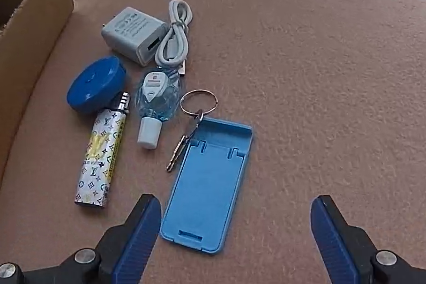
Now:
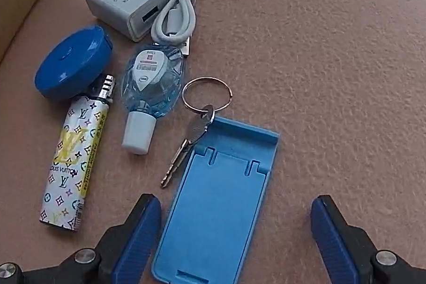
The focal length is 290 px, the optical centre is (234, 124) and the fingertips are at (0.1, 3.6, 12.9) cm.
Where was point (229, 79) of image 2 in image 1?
[216, 90]
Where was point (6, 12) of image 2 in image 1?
[36, 46]
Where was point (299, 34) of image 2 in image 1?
[270, 50]
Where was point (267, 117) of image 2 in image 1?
[244, 116]
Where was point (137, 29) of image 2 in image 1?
[144, 57]
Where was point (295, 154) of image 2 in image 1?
[266, 141]
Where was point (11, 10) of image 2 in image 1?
[40, 44]
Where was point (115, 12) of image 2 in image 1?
[126, 44]
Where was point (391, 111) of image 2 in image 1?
[347, 104]
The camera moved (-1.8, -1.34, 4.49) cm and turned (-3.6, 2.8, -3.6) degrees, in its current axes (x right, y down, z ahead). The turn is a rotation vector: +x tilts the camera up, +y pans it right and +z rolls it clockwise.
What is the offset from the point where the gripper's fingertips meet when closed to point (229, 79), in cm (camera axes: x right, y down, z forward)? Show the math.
Match in image 1: (216, 90)
Lens distortion: small
Corrected for the turn = (216, 90) rotated by (3.6, -2.8, 3.6) degrees = (204, 70)
Shift in x = 204 − 229 = -25 px
Pixels from centre = 204 − 234 = -30 px
Depth = (focal length × move right − pixels from centre × move ahead) / shift = (290 × (-1.8) − (-30) × 4.49) / (-25) = (-522 − (-134.7)) / (-25) = -387.3 / (-25) = 15.5 cm
Right of the camera = (x − centre x) × depth / focal length = (229 − 234) × 15.5 / 290 = -0.3 cm
Down from the camera = (y − centre y) × depth / focal length = (79 − 124) × 15.5 / 290 = -2.4 cm
Offset = (right, down, depth) − fingertips = (-0.3, -2.4, 15.5) − (0.1, 3.6, 12.9) = (-0.4, -6.0, 2.6) cm
If I closed now, would that point be between the fingertips? no
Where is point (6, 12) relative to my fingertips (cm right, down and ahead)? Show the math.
Match in image 1: (36, 46)
Lens distortion: too large to triangulate
Depth ≈ 14.6 cm
Right of the camera ≈ -16.2 cm
Down from the camera ≈ -8.0 cm
Offset = (right, down, depth) − fingertips = (-16.2, -8.0, 14.6) − (0.1, 3.6, 12.9) = (-16.3, -11.6, 1.7) cm
If I closed now, would that point be between the fingertips? no
